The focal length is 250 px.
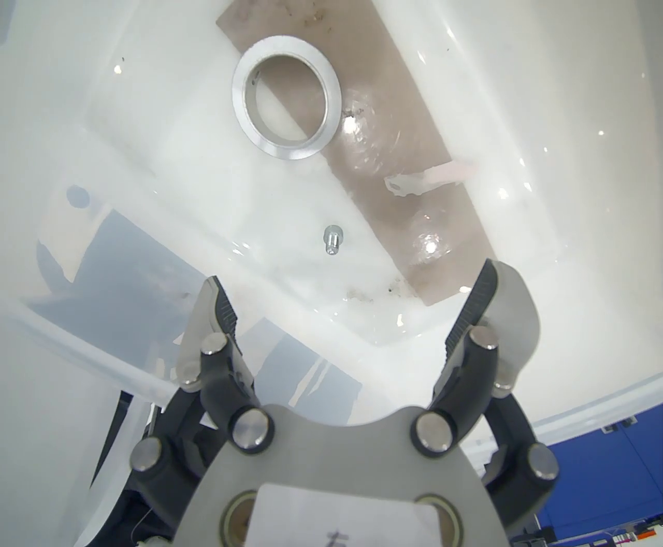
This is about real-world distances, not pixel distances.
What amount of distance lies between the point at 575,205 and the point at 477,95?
4.02 inches

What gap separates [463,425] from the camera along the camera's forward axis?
6.2 centimetres

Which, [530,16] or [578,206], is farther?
[578,206]

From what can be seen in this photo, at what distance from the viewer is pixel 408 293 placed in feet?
0.647

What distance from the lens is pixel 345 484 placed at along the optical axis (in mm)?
50

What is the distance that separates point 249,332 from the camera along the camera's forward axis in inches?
8.51

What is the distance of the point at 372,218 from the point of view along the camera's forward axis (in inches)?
6.31

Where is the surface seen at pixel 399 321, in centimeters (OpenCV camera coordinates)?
(4.9, 5.4, 21.5)

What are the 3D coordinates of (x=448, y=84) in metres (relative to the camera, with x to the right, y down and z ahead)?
(0.051, -0.087, 0.121)

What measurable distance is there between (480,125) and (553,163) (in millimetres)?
54

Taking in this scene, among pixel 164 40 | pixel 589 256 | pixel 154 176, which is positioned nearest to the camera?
pixel 164 40

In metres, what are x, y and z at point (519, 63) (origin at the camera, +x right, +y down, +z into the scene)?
(0.085, -0.095, 0.116)

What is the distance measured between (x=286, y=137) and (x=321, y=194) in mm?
37

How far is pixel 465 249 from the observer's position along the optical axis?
175 mm

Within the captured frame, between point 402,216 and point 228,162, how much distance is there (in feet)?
0.359

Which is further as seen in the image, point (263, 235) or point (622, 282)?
point (622, 282)

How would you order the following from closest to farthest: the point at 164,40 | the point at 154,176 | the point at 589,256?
the point at 164,40, the point at 154,176, the point at 589,256

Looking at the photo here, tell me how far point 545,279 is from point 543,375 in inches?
6.19

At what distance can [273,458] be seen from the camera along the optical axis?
5.3 centimetres

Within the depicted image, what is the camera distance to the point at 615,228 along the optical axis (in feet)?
0.554

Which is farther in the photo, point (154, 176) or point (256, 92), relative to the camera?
point (154, 176)

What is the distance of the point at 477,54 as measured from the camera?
0.114 meters

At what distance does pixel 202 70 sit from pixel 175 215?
8.5cm
